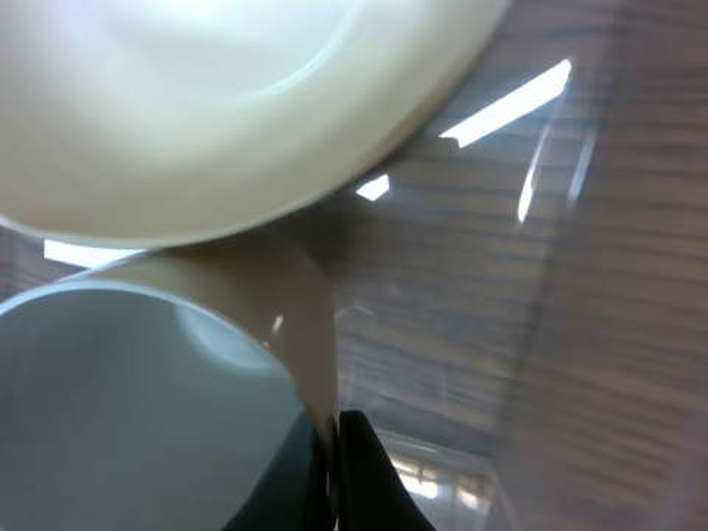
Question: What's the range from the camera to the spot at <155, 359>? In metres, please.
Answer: about 0.147 metres

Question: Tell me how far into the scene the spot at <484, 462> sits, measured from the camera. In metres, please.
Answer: about 0.204 metres

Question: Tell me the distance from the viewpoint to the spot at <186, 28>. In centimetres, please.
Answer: about 17.3 centimetres

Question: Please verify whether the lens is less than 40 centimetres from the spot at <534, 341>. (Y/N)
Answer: Y

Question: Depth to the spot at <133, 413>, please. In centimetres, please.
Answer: about 13.2 centimetres

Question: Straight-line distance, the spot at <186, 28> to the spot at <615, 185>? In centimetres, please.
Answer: about 16.6 centimetres

